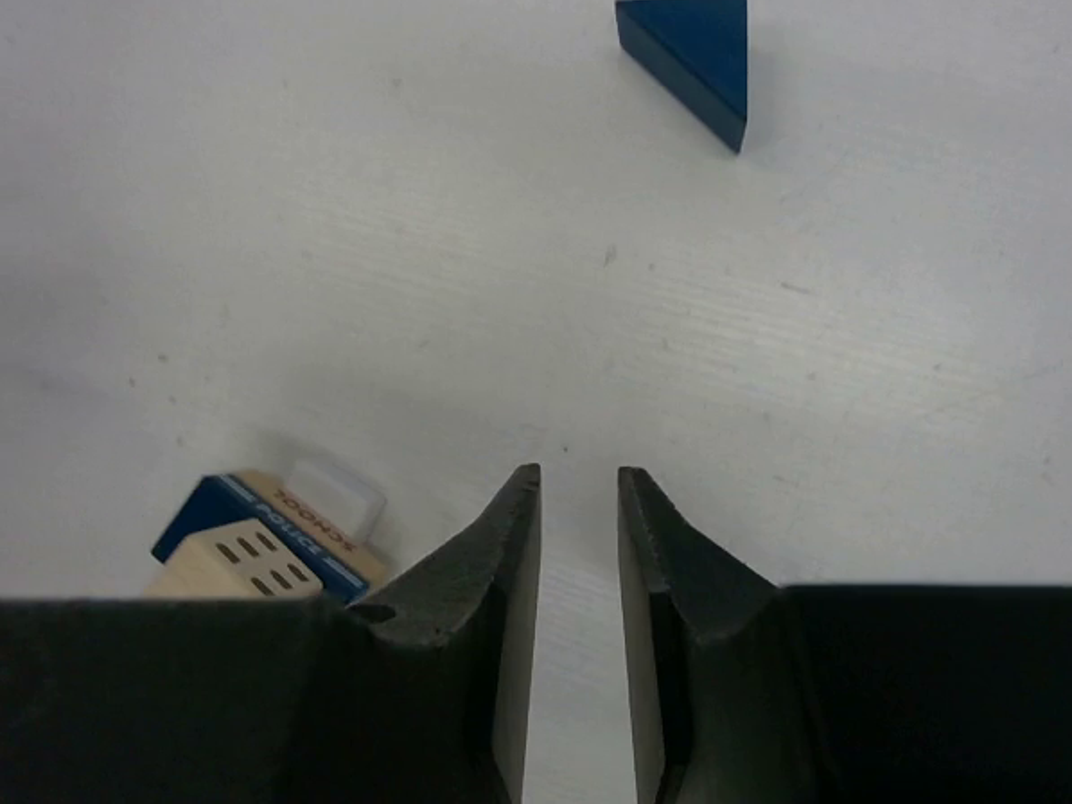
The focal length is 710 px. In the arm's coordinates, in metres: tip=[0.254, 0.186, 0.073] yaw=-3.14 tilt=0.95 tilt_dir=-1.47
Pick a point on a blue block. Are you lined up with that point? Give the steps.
Blue block: at (688, 40)
Going straight down, the gripper lands at: (621, 456)
Gap right in the picture ~ 0.023 m
Gap up in the picture ~ 0.126 m
Picture right, in the arm's axes = (cos(yaw), sin(yaw)) = (cos(-3.14), sin(-3.14)) = (-1.000, -0.002)
Picture up, in the arm's axes = (-sin(yaw), cos(yaw)) = (0.002, -1.000)
Move = gap right * picture right + gap up * picture up = 0.023 * (-1.000, -0.002) + 0.126 * (0.002, -1.000) = (-0.023, -0.126) m
Target = tip + move = (0.254, 0.186) + (-0.023, -0.126) = (0.231, 0.060) m
Distance to move = sqrt((-0.023)**2 + (-0.126)**2) = 0.128 m
Lined up (within 0.02 m)? 0.128 >= 0.02, so no
